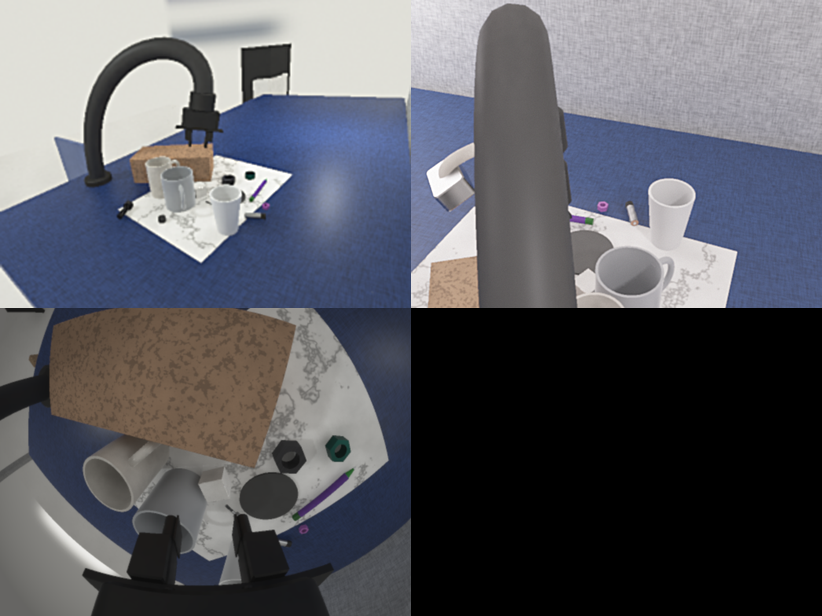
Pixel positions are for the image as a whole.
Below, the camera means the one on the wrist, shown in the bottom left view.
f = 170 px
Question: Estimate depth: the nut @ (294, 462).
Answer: about 20.9cm

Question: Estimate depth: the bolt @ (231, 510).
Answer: about 27.1cm

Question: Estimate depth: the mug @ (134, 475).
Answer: about 16.7cm

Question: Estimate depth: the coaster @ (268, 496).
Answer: about 24.9cm

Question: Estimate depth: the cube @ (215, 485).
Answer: about 22.1cm

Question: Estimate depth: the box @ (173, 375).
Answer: about 11.7cm

